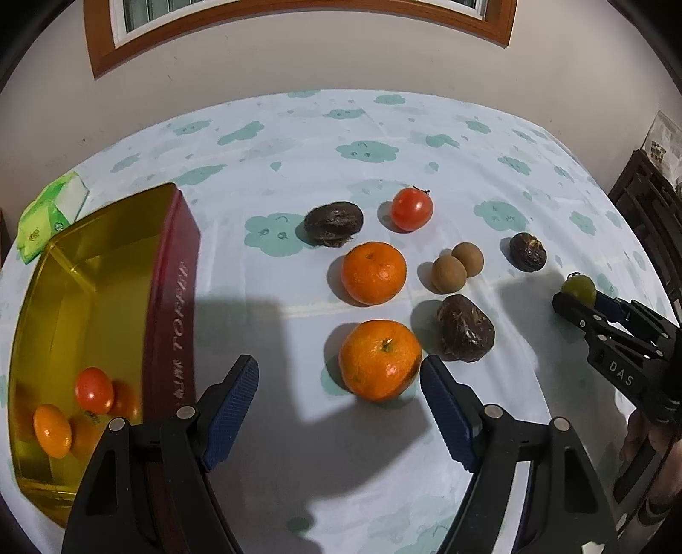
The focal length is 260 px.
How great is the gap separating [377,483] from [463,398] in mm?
72

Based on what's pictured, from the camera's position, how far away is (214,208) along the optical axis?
20.6 cm

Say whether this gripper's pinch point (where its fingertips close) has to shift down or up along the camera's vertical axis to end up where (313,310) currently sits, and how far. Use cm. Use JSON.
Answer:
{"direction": "up", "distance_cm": 2.2}

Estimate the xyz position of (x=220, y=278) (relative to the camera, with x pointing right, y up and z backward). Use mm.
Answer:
(-82, 8, -169)

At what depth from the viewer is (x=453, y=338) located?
126 millimetres

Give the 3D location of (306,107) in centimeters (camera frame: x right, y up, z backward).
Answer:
(-5.1, 28.4, -33.7)

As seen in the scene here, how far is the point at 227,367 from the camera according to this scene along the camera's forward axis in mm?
138

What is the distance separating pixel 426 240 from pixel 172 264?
0.584ft

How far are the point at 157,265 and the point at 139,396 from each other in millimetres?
88

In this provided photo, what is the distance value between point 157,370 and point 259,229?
5.20 inches

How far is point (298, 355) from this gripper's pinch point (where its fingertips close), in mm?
27

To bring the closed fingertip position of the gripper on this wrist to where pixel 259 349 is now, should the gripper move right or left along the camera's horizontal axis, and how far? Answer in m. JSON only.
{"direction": "left", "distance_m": 0.046}

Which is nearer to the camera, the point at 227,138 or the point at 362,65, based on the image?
the point at 227,138

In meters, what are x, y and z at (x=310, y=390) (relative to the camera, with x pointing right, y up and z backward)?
(-0.016, -0.054, -0.134)

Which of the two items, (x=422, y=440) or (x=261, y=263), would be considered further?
(x=261, y=263)

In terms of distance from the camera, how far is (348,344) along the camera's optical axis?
122 mm

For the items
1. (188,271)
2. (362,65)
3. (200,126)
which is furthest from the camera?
(362,65)

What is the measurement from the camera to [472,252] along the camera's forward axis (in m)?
0.163

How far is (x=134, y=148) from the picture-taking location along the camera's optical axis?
0.301 meters

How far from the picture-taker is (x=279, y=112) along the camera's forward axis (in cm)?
32.5

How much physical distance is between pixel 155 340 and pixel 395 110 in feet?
1.421

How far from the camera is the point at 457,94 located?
72.2cm

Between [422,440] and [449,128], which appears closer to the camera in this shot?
[422,440]

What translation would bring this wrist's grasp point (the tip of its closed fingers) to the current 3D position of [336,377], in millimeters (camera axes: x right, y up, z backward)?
(-2, -13, -8)

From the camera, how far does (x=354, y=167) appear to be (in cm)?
24.2

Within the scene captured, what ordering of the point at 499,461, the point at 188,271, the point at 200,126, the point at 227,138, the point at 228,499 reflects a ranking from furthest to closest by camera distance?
the point at 200,126 → the point at 227,138 → the point at 188,271 → the point at 228,499 → the point at 499,461

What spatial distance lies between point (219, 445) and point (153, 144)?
0.452 metres
